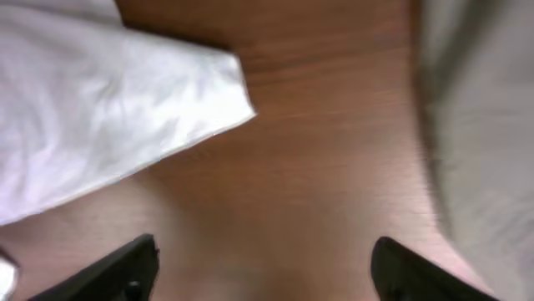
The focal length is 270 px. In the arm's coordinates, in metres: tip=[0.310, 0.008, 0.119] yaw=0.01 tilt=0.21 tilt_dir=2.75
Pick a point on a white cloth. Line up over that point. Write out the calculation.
White cloth: at (118, 94)
Where the gripper would land: (297, 136)
Error right in the picture ≈ -0.159 m
Error up in the picture ≈ 0.030 m
Picture right, in the arm's axes = (cos(yaw), sin(yaw)) = (cos(0.01), sin(0.01)) = (1.000, 0.010)
Picture up, in the arm's axes = (-sin(yaw), cos(yaw)) = (-0.010, 1.000)
Move = error right * picture right + error up * picture up = -0.159 * (1.000, 0.010) + 0.030 * (-0.010, 1.000) = (-0.159, 0.028) m
New position = tip + move = (0.310, 0.008) + (-0.159, 0.028) = (0.151, 0.036) m
Distance to move = sqrt((-0.159)^2 + 0.028^2) = 0.161 m
Already lined up (within 0.02 m)? 0.161 >= 0.02, so no
